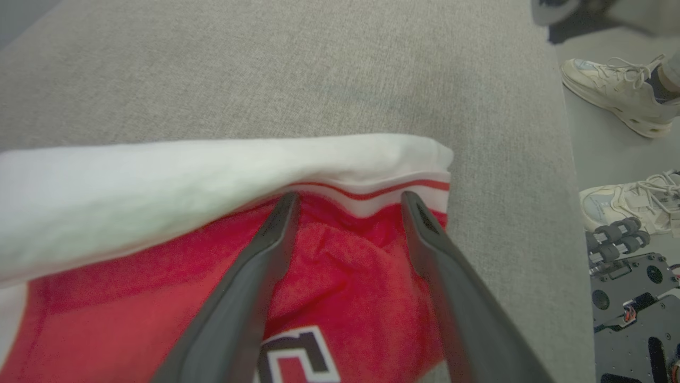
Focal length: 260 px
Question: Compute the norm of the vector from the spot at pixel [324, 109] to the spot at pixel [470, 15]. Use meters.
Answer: The distance is about 0.170 meters.

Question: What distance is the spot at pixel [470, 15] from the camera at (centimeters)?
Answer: About 22.2 centimeters from the camera.

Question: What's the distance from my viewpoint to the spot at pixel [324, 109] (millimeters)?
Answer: Approximately 163 millimeters.

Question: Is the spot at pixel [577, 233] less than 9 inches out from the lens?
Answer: Yes

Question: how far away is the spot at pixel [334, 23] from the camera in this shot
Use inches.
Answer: It's 8.0 inches away.

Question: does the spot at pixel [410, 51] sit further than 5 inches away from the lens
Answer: Yes

